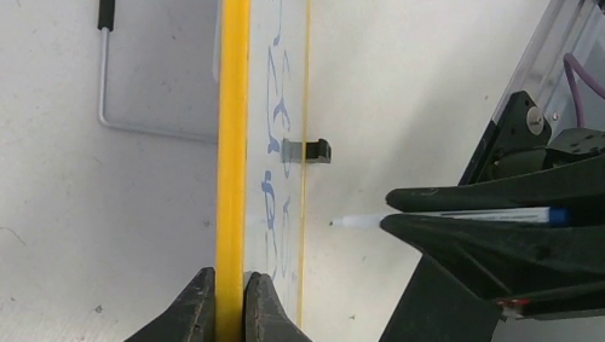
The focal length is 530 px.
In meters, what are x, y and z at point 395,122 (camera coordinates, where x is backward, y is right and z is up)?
(-0.485, 0.081, 0.042)

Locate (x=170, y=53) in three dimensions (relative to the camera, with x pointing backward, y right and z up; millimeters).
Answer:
(-364, -92, 81)

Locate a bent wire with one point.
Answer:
(140,129)

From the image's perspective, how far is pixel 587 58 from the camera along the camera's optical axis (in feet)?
2.22

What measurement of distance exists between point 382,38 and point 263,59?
1.142ft

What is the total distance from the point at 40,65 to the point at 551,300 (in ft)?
1.06

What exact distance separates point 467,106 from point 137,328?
0.38 meters

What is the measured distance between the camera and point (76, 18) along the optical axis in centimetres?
32.9

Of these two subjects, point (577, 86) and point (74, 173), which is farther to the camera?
point (577, 86)

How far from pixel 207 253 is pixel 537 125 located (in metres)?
0.40

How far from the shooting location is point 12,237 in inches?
11.57

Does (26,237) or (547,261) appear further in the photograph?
(26,237)

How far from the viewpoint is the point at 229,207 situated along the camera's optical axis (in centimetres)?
11.9

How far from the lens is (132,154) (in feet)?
1.12

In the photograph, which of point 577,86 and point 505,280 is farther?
point 577,86

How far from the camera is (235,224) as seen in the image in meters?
0.12

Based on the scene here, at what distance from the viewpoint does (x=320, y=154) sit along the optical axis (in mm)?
413

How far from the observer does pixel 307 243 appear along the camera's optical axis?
0.42 m
